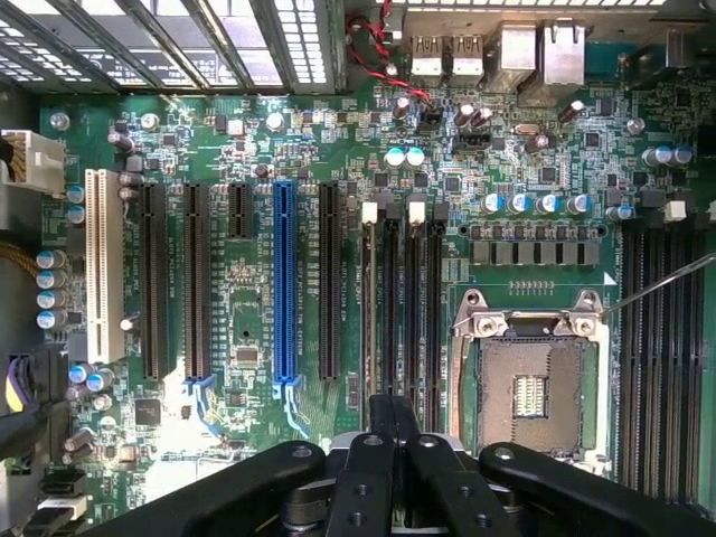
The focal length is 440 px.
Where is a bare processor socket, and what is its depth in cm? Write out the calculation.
Location: (530, 386)
Edge pixels: (481, 393), (579, 395)
Size in the image = sqrt((579 - 481)^2 + (395 - 393)^2) = 98 px
True size ≈ 4.8 cm
Distance from the camera = focal length * true size / size in the image = 440 * 4.8 / 98 = 21.6 cm
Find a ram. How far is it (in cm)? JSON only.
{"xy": [368, 312], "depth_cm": 20.8}
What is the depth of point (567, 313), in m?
0.21
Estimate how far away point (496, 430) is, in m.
0.21
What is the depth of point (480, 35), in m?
0.19
